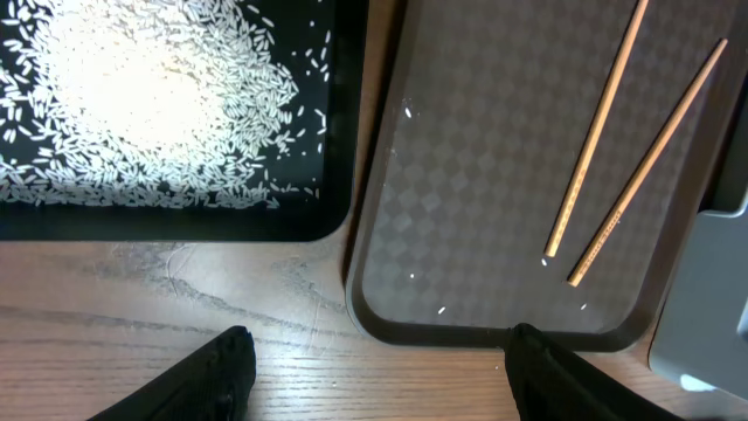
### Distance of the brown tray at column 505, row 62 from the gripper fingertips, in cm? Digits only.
22.7

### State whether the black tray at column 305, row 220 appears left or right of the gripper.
left

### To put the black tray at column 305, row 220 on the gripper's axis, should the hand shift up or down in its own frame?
down

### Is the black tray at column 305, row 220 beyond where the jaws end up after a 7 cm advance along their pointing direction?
Yes

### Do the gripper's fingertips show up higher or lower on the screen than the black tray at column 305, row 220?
Lower

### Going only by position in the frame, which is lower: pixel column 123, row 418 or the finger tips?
Pixel column 123, row 418

